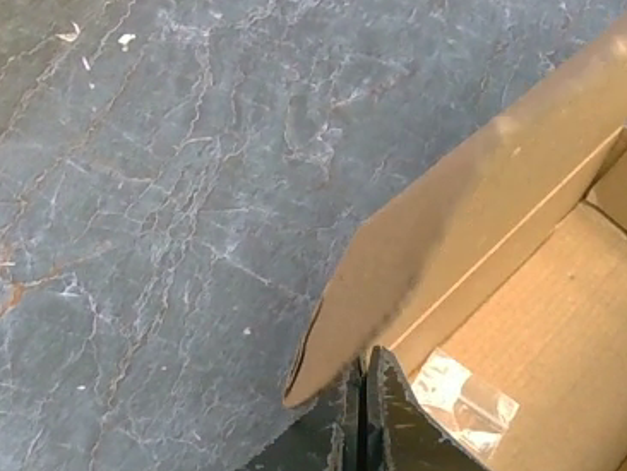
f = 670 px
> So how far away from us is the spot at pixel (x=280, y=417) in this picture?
Approximately 250 mm.
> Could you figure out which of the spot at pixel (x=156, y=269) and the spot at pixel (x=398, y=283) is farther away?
the spot at pixel (x=156, y=269)
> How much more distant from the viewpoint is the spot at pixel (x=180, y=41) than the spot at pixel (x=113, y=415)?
Looks like 89 mm.
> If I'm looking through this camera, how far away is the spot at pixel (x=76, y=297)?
The depth is 263 mm.
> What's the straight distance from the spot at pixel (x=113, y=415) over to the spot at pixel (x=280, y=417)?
It's about 59 mm.
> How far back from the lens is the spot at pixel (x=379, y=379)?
I'd estimate 126 mm.
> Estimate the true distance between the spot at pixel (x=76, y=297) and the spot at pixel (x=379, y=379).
Somewhere around 172 mm.
